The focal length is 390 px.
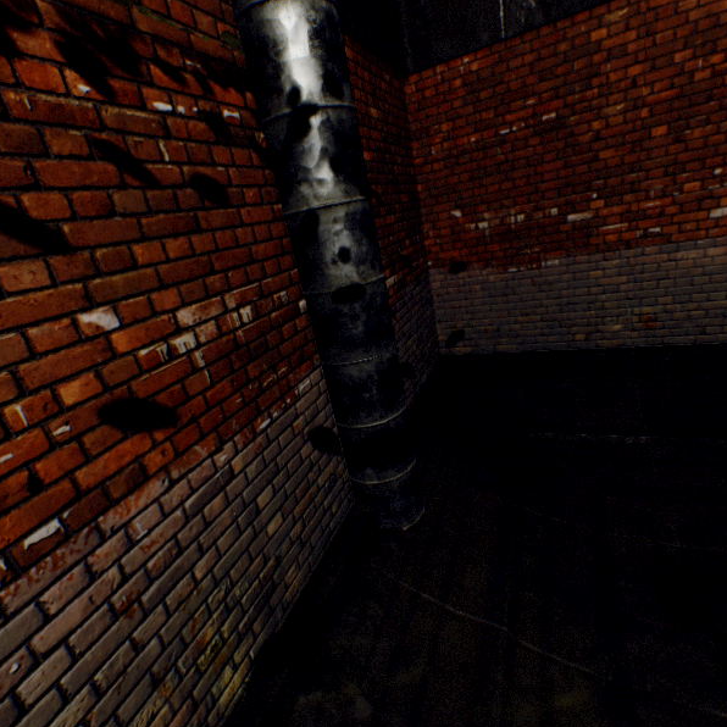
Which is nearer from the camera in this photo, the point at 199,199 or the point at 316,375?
the point at 199,199

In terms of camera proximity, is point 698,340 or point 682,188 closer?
point 682,188

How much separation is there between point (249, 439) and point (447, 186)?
4.27m

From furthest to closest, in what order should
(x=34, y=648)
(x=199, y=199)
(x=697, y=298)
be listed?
(x=697, y=298)
(x=199, y=199)
(x=34, y=648)

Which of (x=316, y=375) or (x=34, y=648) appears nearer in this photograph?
(x=34, y=648)

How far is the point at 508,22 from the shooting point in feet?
13.5

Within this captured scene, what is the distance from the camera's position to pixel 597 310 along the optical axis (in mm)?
4876

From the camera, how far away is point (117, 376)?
1.48 meters

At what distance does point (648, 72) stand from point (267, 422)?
16.2ft

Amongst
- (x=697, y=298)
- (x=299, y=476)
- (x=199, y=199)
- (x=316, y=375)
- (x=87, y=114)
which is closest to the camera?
(x=87, y=114)

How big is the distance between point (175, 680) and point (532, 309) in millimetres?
5083

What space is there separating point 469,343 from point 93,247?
4944 millimetres

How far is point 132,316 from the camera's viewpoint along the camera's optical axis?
1.54 m

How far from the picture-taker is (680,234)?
4.29 metres

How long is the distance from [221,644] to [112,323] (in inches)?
62.9

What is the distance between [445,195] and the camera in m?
5.04

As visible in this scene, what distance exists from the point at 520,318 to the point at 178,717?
510 centimetres

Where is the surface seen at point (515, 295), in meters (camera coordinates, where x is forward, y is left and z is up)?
(5.18, -2.01, 0.89)

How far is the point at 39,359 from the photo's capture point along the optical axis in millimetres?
1253

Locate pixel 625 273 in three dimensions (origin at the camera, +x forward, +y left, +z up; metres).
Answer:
(4.62, -3.07, 1.05)

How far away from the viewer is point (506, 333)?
5.41m

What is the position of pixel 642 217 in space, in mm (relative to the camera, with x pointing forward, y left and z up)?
(4362, -3083, 1608)

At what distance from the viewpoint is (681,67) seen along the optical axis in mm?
3813
